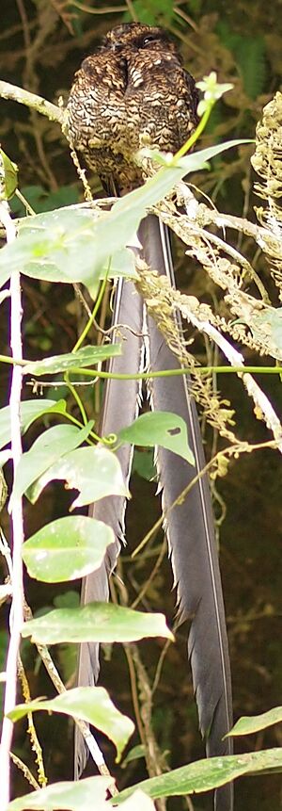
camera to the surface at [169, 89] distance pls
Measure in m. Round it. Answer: The estimated depth of the surface at [169, 89] from the camera is 1.74 m.
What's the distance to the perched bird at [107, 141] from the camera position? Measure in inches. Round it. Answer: The distance between the lens and the perched bird at [107, 141] is 68 in.
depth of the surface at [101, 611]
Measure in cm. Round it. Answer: From the lens, the surface at [101, 611] is about 112 cm away.
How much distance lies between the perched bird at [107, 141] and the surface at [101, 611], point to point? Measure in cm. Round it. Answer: The distance from the perched bird at [107, 141] to the surface at [101, 611] is 74 cm.
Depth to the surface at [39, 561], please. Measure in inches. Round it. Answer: Along the camera's viewing axis, the surface at [39, 561] is 44 in out.
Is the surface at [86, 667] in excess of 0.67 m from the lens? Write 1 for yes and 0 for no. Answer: 1
